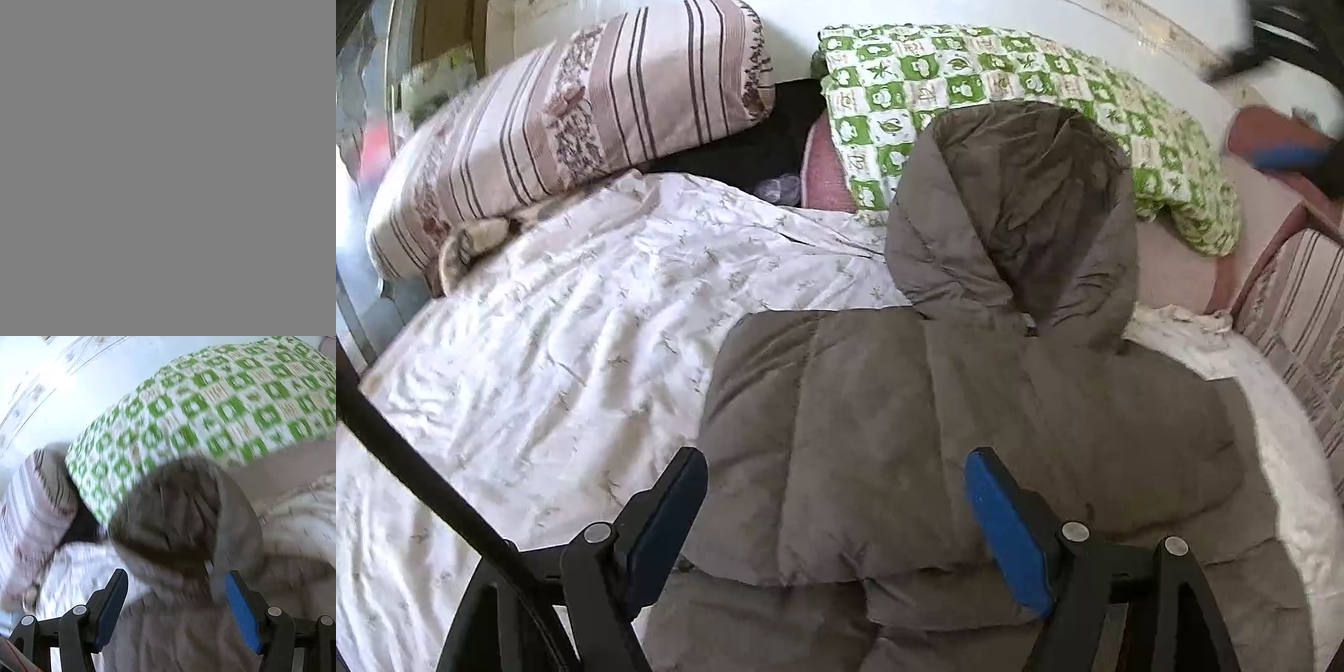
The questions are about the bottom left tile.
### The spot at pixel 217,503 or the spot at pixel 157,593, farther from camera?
the spot at pixel 157,593

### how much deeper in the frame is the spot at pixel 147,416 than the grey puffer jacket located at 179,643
about 0.060m

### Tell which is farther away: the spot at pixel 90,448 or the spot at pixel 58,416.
the spot at pixel 58,416

